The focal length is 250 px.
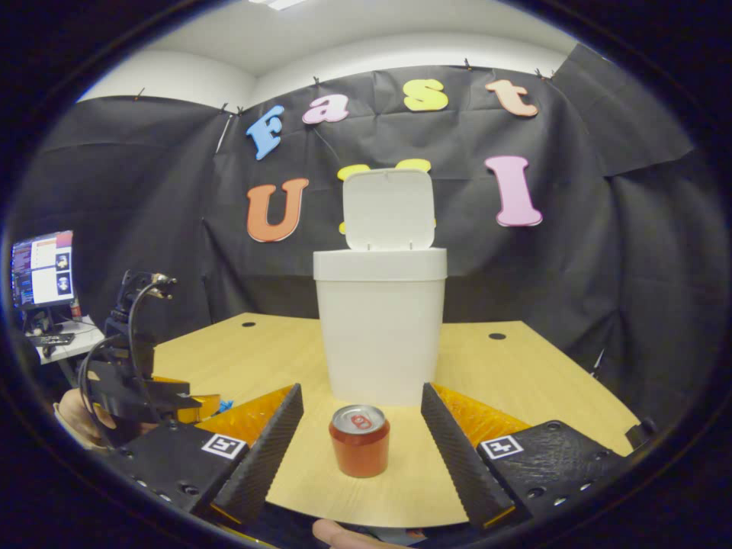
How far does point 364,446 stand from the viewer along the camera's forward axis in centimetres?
18.5

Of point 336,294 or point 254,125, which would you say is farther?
point 254,125

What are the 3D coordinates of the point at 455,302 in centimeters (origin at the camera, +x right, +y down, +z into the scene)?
(30.9, 10.7, 79.7)

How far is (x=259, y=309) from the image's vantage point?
1.019m

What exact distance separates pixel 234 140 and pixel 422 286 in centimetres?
137.4

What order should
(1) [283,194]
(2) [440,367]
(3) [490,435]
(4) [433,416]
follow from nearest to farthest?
(3) [490,435] < (4) [433,416] < (2) [440,367] < (1) [283,194]

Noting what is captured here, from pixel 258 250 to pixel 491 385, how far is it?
0.992 m

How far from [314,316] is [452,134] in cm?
98.5

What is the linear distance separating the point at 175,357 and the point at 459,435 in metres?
0.742

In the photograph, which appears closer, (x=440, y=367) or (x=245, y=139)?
(x=440, y=367)

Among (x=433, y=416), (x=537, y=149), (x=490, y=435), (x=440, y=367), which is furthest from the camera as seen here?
(x=537, y=149)

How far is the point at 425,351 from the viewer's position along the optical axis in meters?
0.342

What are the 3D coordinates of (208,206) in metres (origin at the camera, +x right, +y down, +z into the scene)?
(-0.804, -0.404, 1.013)

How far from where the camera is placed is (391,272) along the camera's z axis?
0.327m

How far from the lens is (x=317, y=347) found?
2.123ft

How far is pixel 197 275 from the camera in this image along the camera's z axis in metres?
0.975

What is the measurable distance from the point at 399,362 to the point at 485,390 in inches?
8.04

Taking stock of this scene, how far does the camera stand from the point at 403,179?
479 millimetres

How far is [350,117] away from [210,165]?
772 mm

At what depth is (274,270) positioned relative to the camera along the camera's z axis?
3.152 ft

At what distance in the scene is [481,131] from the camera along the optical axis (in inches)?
27.60

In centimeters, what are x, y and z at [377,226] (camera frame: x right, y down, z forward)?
(2.6, -11.7, 51.7)
